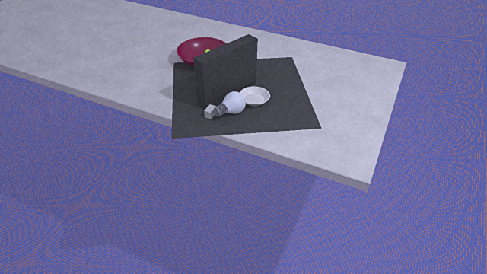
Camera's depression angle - 41°
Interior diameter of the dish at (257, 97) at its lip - 76 mm
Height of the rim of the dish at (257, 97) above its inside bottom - 13 mm
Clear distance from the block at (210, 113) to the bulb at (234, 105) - 7 mm
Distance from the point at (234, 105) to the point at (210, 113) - 63 mm
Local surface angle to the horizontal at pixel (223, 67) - 90°
